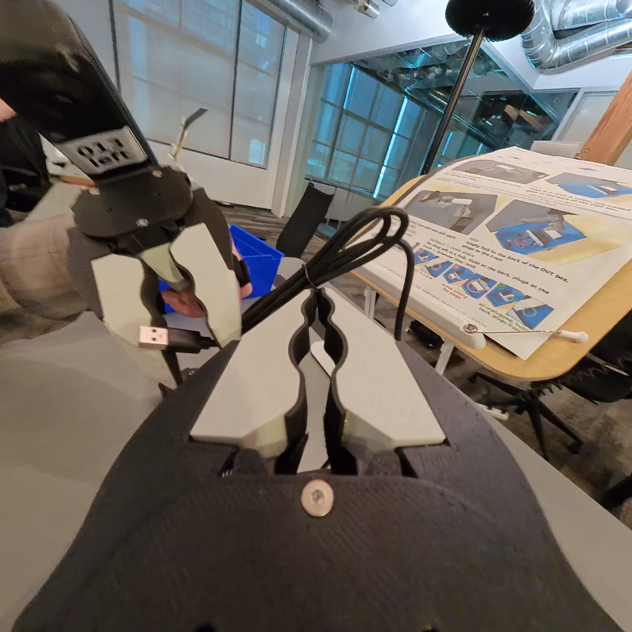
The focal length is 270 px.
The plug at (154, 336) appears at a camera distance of 13.7 cm.
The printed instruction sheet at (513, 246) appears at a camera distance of 31.7 cm.
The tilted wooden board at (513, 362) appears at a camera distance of 25.8 cm.
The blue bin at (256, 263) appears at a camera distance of 52.5 cm.
